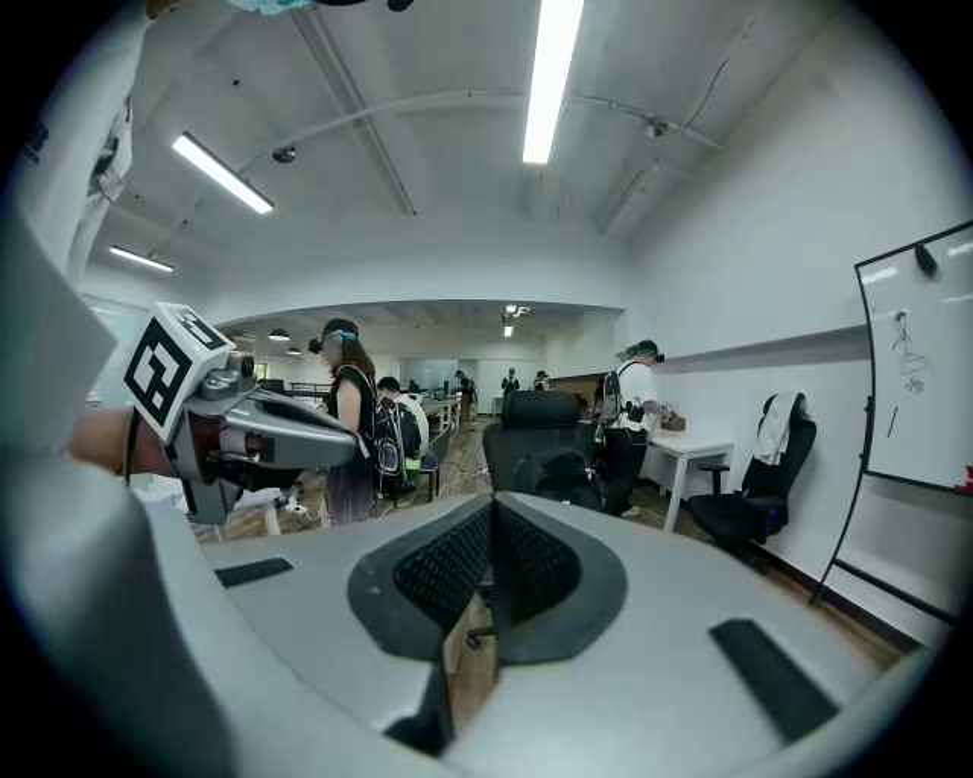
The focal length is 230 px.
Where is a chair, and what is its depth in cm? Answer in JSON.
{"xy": [540, 426], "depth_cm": 103.2}
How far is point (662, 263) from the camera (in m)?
1.933
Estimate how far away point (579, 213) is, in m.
2.422
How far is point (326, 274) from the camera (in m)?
2.593
